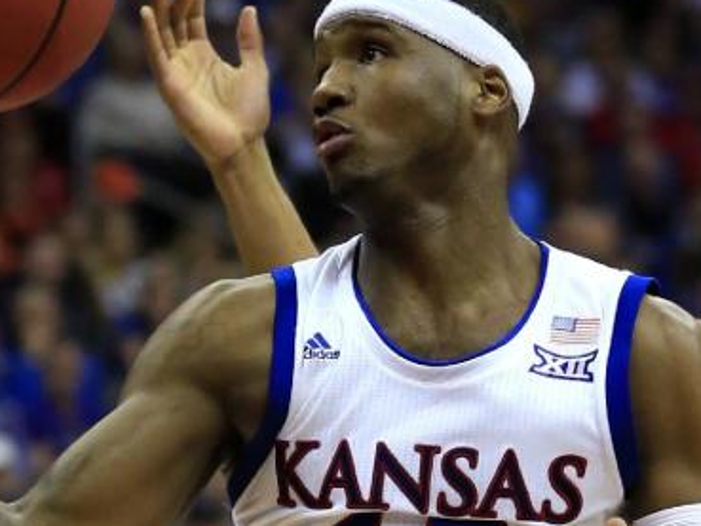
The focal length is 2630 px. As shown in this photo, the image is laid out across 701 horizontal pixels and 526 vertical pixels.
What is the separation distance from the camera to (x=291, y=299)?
4.19 m

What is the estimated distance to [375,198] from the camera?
423 centimetres

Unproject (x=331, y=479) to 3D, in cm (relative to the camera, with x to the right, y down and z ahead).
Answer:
(-3, 33, 402)

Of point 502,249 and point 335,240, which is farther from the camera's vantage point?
point 335,240

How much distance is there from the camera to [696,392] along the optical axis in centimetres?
410

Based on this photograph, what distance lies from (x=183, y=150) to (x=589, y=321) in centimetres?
932

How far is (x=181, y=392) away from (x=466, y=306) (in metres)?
0.48

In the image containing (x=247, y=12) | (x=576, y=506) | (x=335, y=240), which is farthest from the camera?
(x=335, y=240)

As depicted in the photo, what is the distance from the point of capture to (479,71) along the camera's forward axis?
4.34m

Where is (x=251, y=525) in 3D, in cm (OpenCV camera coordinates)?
(-15, 41, 410)

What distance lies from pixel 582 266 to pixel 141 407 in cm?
76

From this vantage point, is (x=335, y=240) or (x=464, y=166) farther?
(x=335, y=240)

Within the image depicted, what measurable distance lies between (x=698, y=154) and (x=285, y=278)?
1214cm

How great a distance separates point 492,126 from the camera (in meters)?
4.36

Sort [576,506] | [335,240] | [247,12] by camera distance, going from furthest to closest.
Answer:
[335,240] > [247,12] > [576,506]

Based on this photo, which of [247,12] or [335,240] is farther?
[335,240]

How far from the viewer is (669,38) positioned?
17126 millimetres

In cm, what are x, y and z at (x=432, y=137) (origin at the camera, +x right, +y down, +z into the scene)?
(13, -20, 425)

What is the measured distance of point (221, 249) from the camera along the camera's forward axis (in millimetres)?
12629

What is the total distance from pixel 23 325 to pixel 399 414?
24.6 feet

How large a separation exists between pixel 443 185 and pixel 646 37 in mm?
13240

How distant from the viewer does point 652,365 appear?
4091mm

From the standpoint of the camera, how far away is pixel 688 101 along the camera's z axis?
54.4 ft
